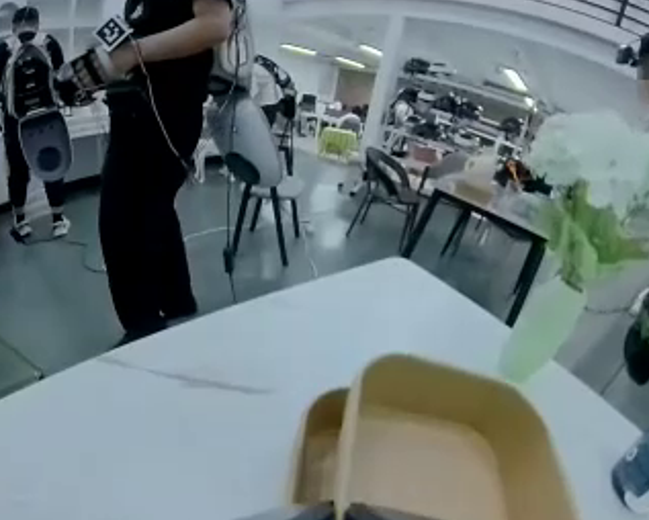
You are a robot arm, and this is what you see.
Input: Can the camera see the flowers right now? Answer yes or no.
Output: yes
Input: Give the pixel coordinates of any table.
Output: (160, 410)
